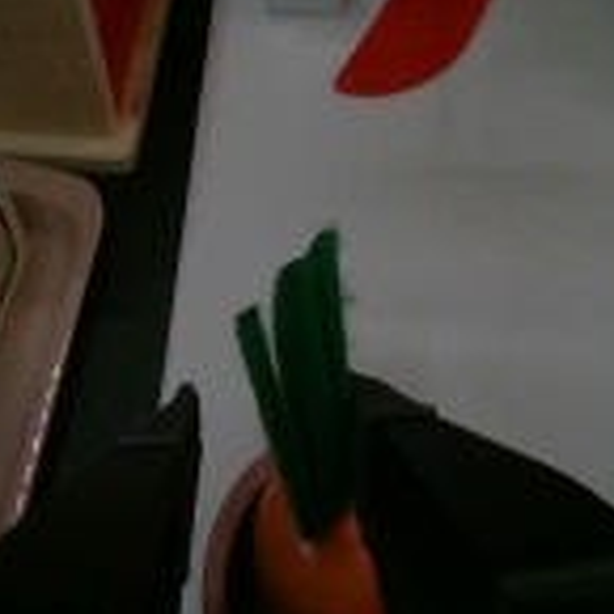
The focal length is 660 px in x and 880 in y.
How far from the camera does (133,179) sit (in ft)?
0.871

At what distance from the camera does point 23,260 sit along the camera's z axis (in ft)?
0.790

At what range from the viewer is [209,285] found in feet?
0.801

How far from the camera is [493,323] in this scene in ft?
0.788

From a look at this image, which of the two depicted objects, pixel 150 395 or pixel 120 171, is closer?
pixel 150 395

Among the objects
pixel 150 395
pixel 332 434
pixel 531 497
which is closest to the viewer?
pixel 531 497

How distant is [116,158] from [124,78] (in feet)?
0.101

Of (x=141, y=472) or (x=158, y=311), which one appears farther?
(x=158, y=311)

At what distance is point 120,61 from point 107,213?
4.9 centimetres

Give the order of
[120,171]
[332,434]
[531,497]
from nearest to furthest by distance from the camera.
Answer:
[531,497] < [332,434] < [120,171]

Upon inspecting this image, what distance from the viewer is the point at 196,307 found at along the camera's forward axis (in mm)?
240

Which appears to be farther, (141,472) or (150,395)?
(150,395)

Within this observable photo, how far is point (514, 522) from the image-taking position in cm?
8.4

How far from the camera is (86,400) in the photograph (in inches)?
8.79

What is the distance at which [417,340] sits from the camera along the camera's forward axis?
23.7 cm

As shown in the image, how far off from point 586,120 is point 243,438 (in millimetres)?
175

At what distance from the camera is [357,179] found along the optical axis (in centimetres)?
26.7

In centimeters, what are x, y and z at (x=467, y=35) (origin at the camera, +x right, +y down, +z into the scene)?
(7.1, -9.1, 30.2)

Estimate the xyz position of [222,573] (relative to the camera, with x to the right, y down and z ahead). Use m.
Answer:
(-0.022, 0.050, 0.165)

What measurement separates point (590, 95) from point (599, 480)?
132 mm

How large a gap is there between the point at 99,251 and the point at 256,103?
8.4cm

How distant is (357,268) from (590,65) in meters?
0.132

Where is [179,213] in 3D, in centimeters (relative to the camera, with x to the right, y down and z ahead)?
(-5.1, -2.8, 25.9)
